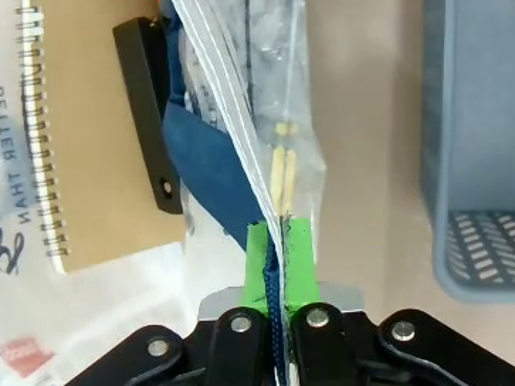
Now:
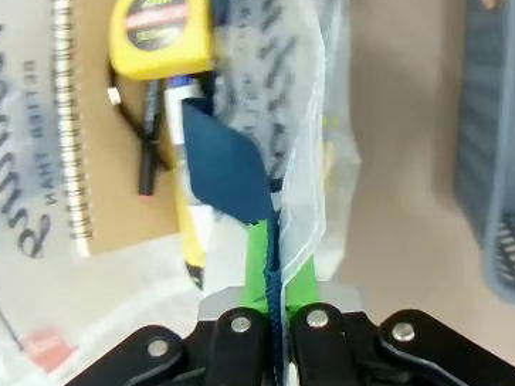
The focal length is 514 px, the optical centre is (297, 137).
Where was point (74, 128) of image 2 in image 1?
[44, 149]
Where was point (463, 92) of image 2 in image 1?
[424, 93]
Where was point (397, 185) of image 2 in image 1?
[365, 187]
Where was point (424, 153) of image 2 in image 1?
[390, 155]
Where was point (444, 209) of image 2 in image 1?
[414, 209]
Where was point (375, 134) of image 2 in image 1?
[340, 138]
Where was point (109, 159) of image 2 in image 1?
[79, 176]
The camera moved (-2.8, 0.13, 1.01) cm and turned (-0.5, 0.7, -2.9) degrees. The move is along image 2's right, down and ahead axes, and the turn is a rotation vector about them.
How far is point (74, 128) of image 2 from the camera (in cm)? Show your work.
In image 1: (44, 149)
Lens distortion: too large to triangulate
Estimated depth ≈ 25.0 cm
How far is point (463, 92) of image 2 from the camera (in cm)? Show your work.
In image 1: (424, 93)
Lens distortion: too large to triangulate
Estimated depth ≈ 33.9 cm
